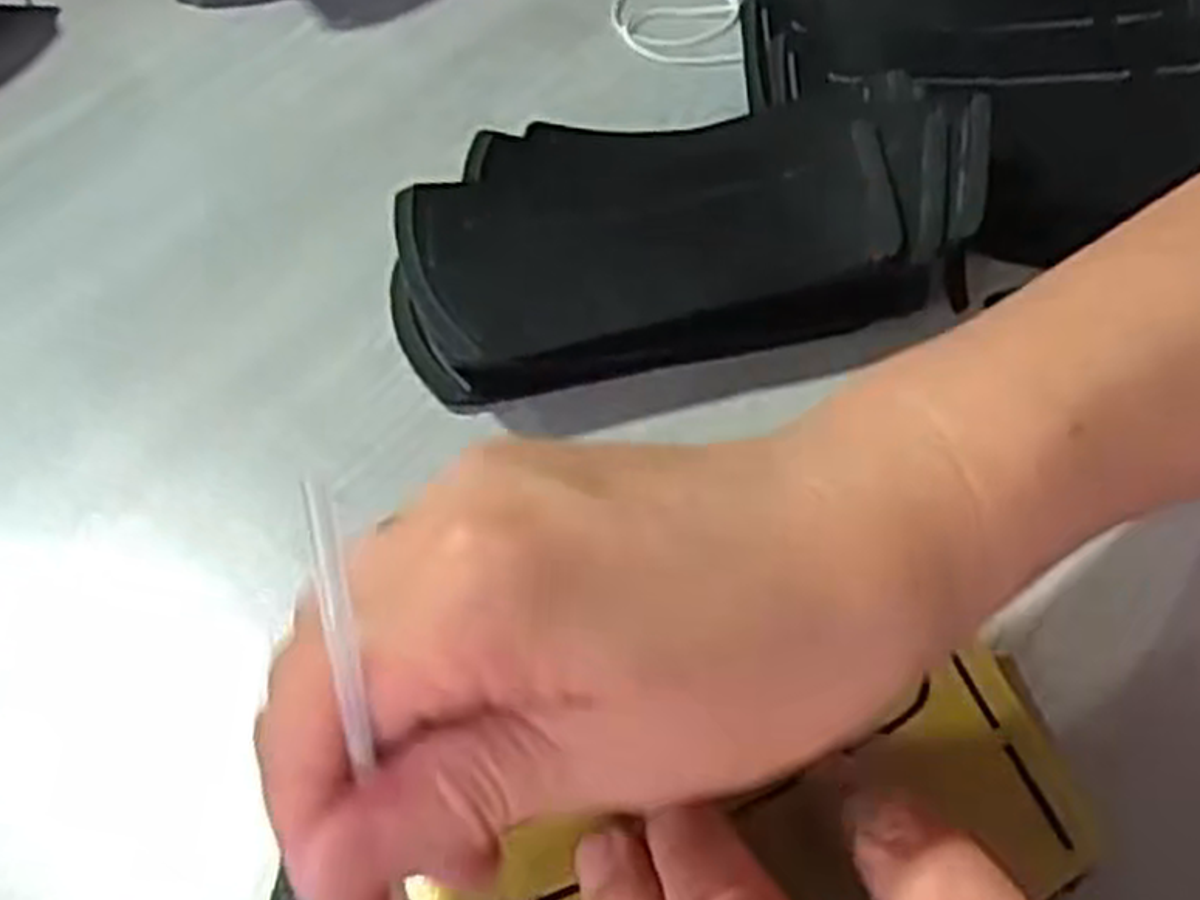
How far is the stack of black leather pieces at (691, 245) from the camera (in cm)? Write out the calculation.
Edge pixels: (392, 287), (986, 195)
Actual size ~ 18.4 cm
Apparent size = sqrt((986 - 392)**2 + (287 - 195)**2) = 601 px
Focal length ~ 1220 px
Depth = focal length * actual size / apparent size = 1220 * 18.4 / 601 = 37.4 cm
